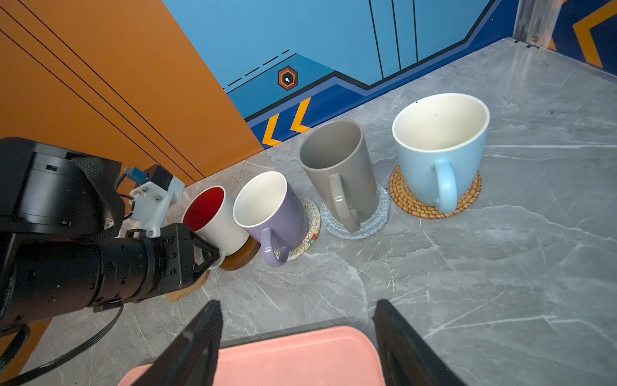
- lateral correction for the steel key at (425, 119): not in frame
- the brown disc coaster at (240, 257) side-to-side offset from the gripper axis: left 3.8 in
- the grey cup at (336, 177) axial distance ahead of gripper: 5.9 in
